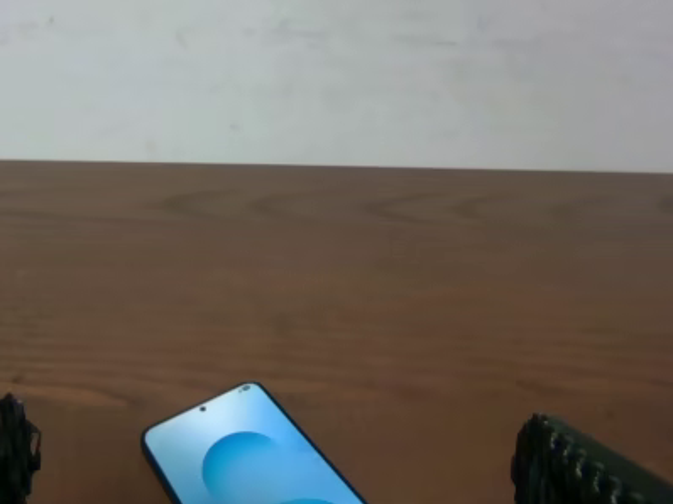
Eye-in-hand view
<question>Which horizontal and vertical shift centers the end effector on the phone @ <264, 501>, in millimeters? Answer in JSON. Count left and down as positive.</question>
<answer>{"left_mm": 4, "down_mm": 149}</answer>
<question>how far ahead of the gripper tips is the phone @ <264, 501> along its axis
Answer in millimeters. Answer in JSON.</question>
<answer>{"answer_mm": 111}</answer>
